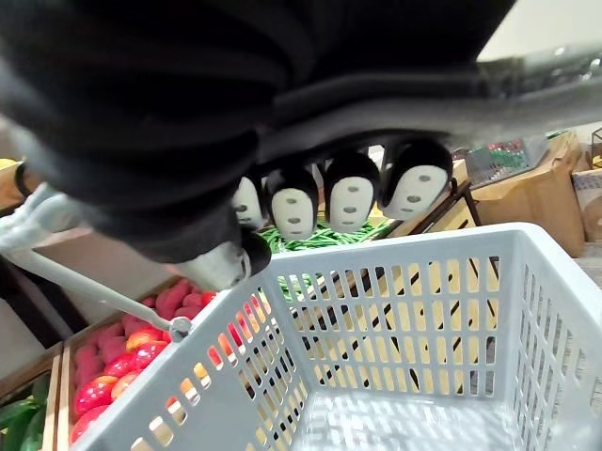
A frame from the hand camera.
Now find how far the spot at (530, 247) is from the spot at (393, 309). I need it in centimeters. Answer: About 12.8 cm apart.
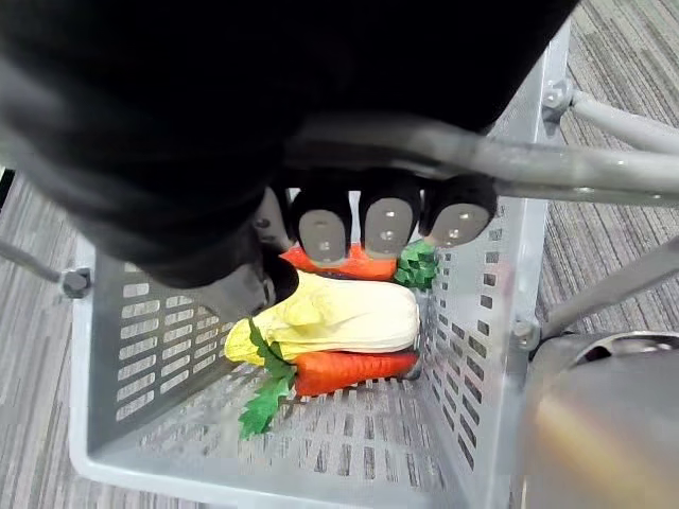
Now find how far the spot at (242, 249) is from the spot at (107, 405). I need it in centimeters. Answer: About 23.9 cm apart.
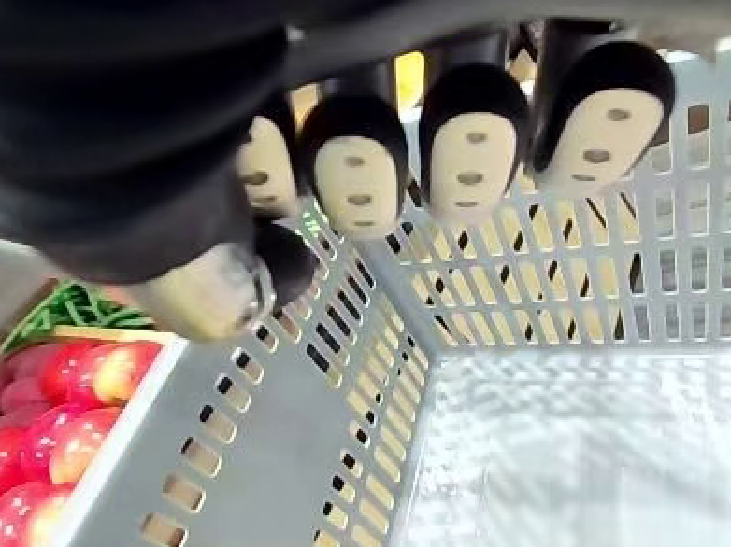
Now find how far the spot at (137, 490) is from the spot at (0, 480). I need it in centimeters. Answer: About 46.0 cm apart.
